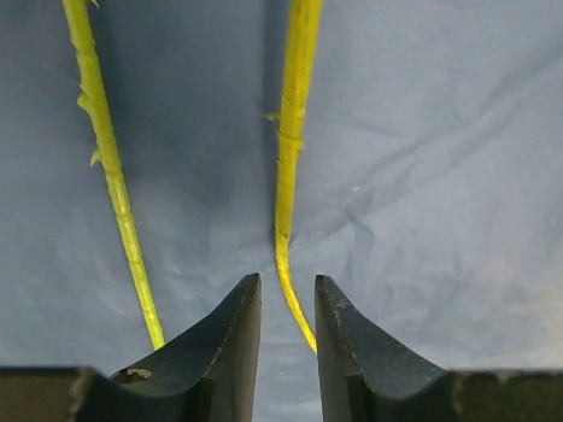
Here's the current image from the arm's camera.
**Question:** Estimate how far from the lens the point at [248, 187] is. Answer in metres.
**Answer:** That's 0.151 metres.

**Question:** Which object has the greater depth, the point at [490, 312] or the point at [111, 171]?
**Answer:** It would be the point at [490, 312].

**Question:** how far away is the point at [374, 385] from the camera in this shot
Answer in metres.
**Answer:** 0.064 metres or so.

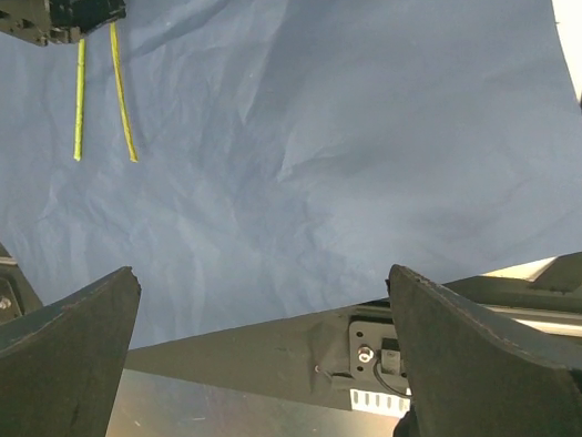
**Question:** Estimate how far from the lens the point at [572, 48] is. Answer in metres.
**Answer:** That's 0.271 metres.

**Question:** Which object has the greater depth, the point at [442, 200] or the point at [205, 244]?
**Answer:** It would be the point at [205, 244].

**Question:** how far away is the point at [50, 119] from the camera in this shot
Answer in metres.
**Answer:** 0.397 metres or so.

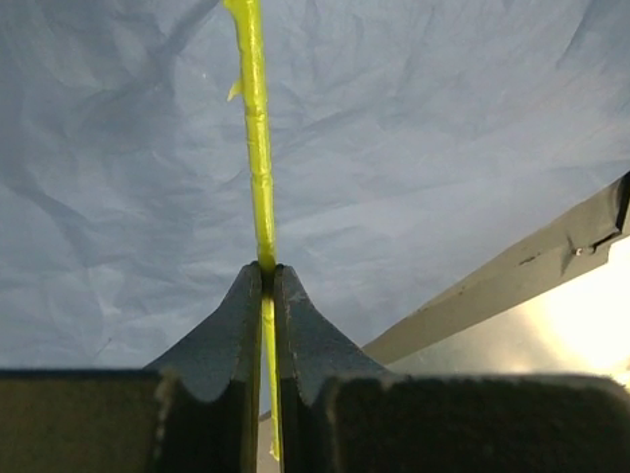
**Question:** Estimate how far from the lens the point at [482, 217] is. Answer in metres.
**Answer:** That's 0.325 metres.

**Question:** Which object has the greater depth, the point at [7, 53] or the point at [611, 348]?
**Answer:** It would be the point at [611, 348].

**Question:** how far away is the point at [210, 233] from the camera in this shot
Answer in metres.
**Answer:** 0.261 metres or so.

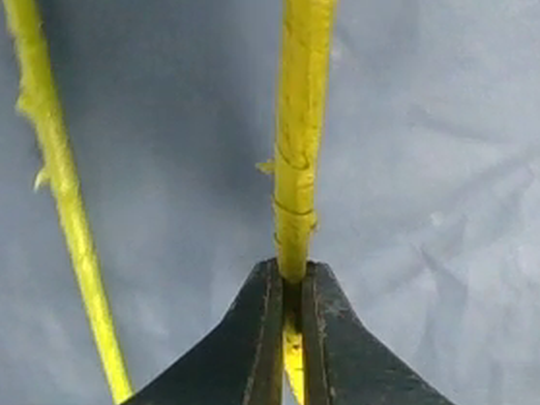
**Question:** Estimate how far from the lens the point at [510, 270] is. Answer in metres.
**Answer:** That's 0.173 metres.

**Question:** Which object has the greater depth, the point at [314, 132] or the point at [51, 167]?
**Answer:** It would be the point at [51, 167].

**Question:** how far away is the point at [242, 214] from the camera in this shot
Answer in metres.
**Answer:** 0.159 metres or so.

